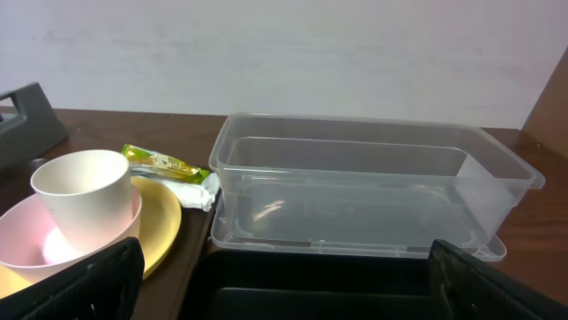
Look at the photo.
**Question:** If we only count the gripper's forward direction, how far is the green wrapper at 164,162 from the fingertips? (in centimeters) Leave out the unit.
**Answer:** 28.1

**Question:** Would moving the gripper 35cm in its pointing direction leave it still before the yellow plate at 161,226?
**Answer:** no

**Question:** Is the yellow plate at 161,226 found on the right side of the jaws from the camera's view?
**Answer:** no

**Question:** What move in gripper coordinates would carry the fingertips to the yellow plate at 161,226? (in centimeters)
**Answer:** 13.0 left; 12.3 down; 17.8 forward

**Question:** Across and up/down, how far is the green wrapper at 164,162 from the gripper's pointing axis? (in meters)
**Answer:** 0.161 left; 0.095 down

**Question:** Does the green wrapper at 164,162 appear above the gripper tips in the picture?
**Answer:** yes

